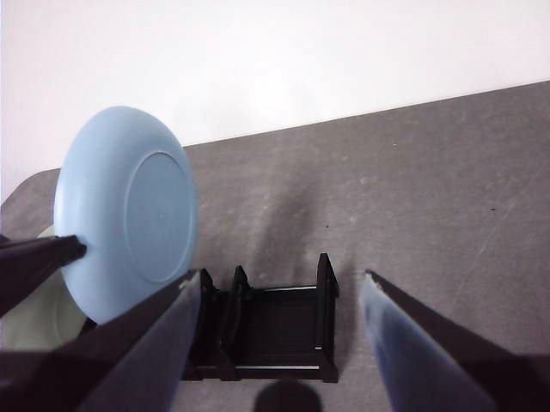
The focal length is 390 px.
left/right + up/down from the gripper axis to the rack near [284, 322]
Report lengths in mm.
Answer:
5 millimeters right and 243 millimeters down
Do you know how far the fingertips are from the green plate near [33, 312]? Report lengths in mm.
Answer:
About 381 millimeters
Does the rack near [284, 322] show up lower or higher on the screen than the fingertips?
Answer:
Lower
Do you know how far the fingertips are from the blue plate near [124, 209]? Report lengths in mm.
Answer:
About 213 millimeters
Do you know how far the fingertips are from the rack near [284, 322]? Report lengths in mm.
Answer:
About 376 millimeters
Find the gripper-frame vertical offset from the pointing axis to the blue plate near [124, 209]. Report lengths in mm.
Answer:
42 millimeters down
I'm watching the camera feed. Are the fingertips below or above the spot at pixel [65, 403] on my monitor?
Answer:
Above
